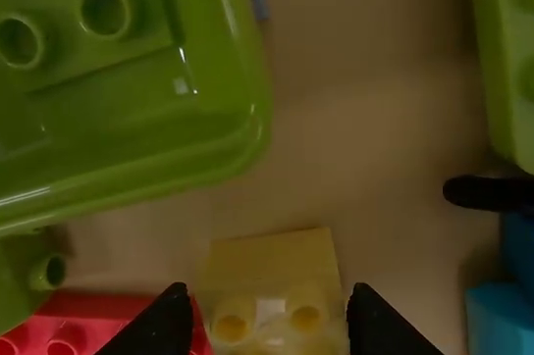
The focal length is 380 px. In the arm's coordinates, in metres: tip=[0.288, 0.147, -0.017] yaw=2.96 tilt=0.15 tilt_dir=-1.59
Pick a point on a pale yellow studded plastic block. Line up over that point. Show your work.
Pale yellow studded plastic block: pixel (273, 262)
Where the gripper would land: (268, 305)
Gap right in the image ≈ 0.001 m
Gap up in the image ≈ 0.014 m
Image right, in the arm's axes = (cos(yaw), sin(yaw)) = (cos(2.96), sin(2.96)) = (-0.984, 0.181)
Image up, in the arm's axes = (-sin(yaw), cos(yaw)) = (-0.181, -0.984)
Move = gap right · image right + gap up · image up = 0.001 · (-0.984, 0.181) + 0.014 · (-0.181, -0.984) = (-0.004, -0.014) m
New position = tip + move = (0.288, 0.147) + (-0.004, -0.014) = (0.284, 0.133) m
Distance to move = √((-0.004)² + (-0.014)²) = 0.015 m
Lined up already (within 0.02 m)? 0.015 < 0.02, so yes
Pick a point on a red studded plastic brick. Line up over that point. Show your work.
Red studded plastic brick: pixel (78, 319)
Where the gripper would land: (268, 305)
Gap right in the image ≈ -0.050 m
Gap up in the image ≈ -0.005 m
Image right, in the arm's axes = (cos(yaw), sin(yaw)) = (cos(2.96), sin(2.96)) = (-0.984, 0.181)
Image up, in the arm's axes = (-sin(yaw), cos(yaw)) = (-0.181, -0.984)
Move = gap right · image right + gap up · image up = -0.050 · (-0.984, 0.181) + (-0.005) · (-0.181, -0.984) = (0.050, -0.004) m
New position = tip + move = (0.288, 0.147) + (0.050, -0.004) = (0.338, 0.143) m
Distance to move = √(0.050² + (-0.004)²) = 0.050 m
Lined up already (within 0.02 m)? 0.050 ≥ 0.02, so no
